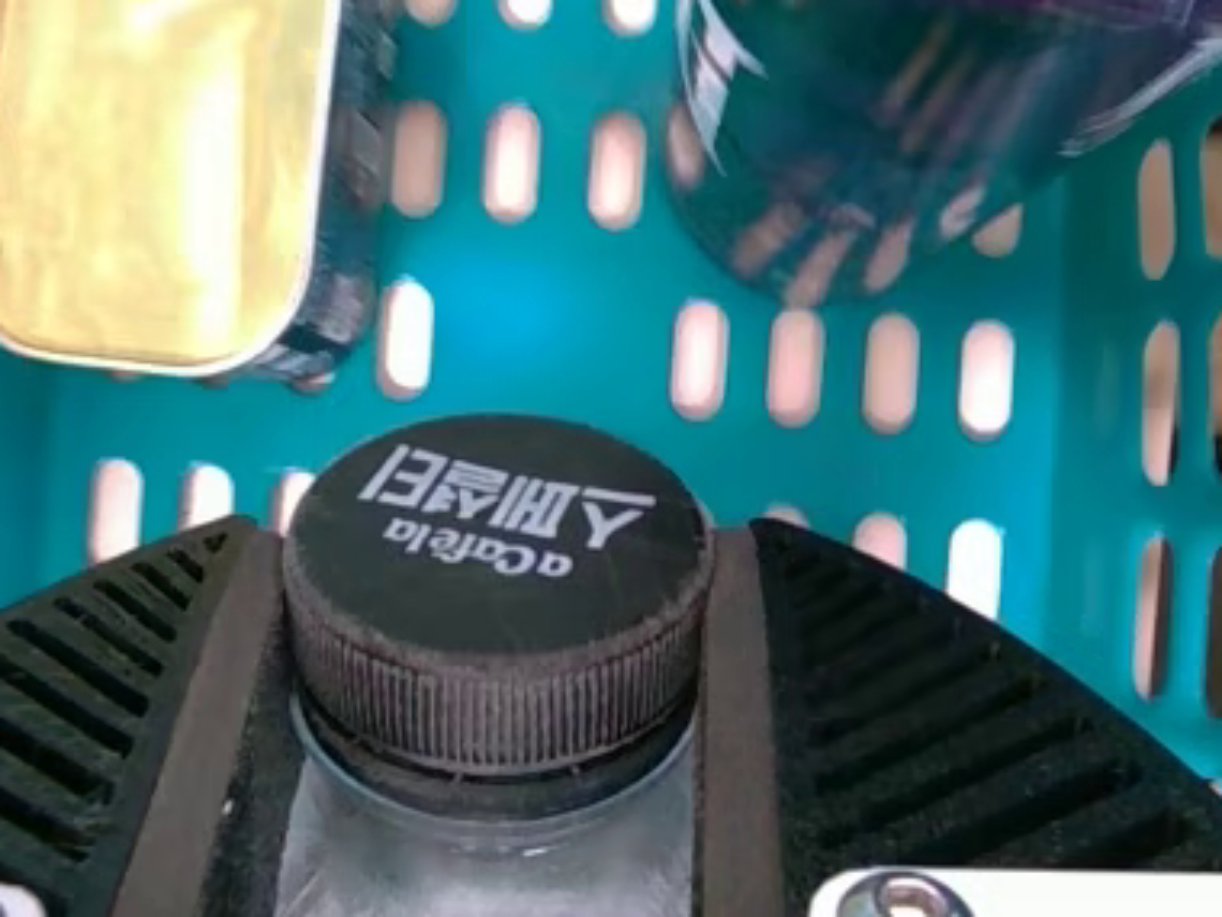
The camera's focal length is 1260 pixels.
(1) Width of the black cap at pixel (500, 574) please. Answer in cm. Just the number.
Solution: 3.5
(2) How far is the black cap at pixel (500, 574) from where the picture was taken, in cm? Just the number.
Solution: 10.8
